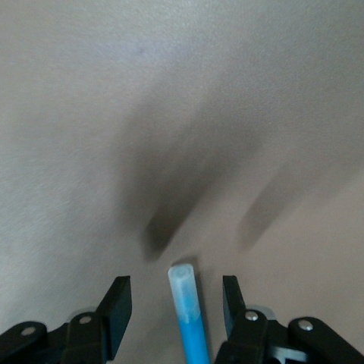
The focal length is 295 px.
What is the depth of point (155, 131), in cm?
15.3
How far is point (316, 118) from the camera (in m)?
0.160
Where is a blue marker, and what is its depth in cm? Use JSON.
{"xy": [187, 315], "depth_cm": 18.2}
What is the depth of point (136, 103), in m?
0.147
